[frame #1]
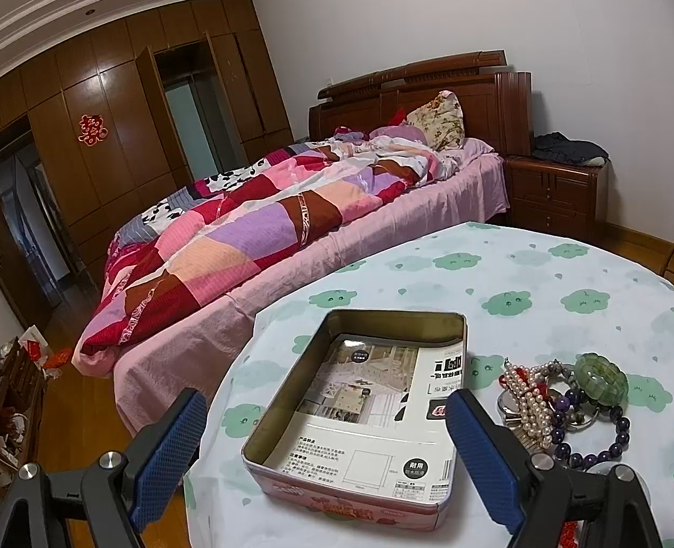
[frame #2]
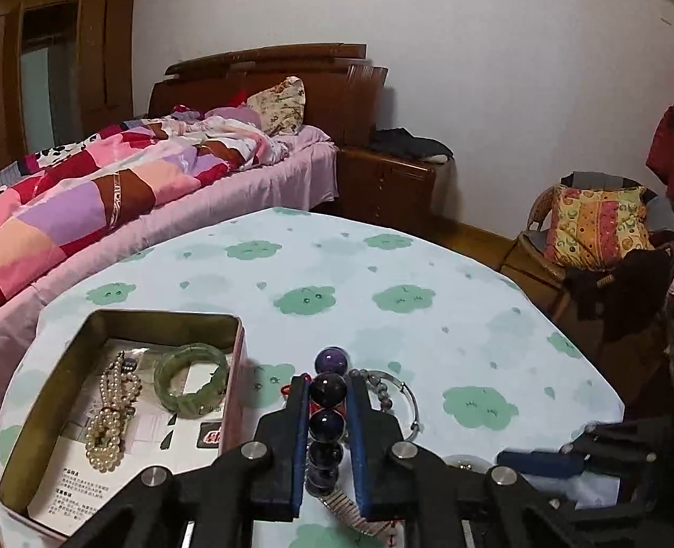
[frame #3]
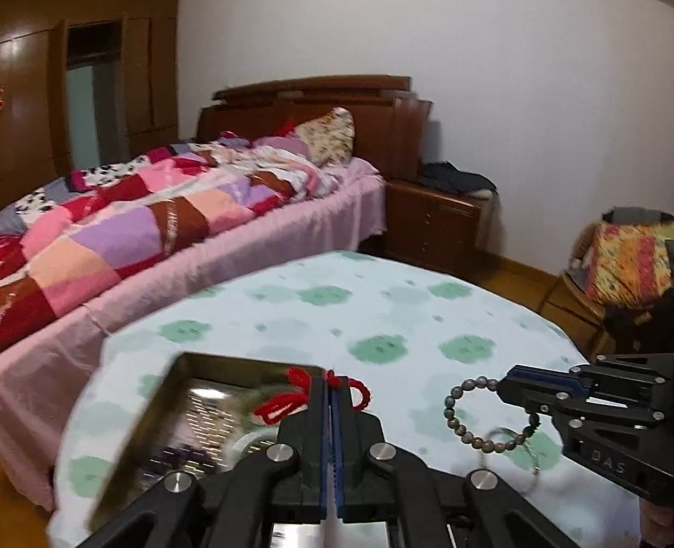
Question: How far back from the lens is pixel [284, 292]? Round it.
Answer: 45 cm

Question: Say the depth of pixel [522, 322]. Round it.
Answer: 40 cm

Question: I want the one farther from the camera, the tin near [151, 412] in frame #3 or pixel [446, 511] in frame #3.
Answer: the tin near [151, 412] in frame #3

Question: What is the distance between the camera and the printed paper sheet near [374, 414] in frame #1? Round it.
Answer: 28 cm

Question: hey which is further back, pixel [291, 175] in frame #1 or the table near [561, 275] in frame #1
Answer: pixel [291, 175] in frame #1

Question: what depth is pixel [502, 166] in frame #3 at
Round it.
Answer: 166 cm

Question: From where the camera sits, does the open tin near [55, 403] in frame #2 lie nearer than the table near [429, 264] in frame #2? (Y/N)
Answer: Y

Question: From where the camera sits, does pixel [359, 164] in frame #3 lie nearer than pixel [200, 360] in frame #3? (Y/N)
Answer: N

